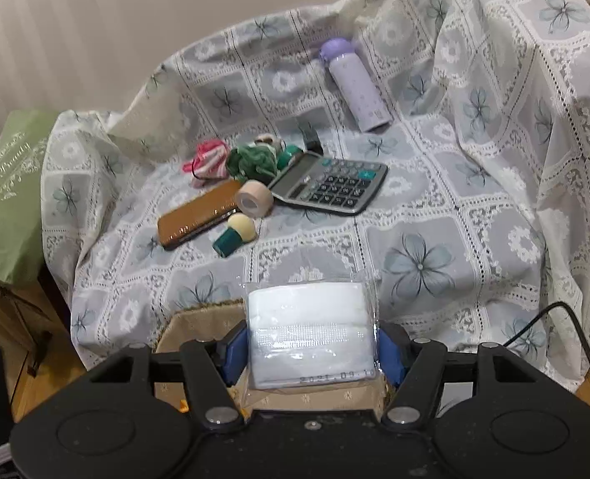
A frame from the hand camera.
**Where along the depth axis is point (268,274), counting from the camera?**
34 cm

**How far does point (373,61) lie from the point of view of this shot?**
50 cm

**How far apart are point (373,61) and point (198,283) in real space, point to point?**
49 cm

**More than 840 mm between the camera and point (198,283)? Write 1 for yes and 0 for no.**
0

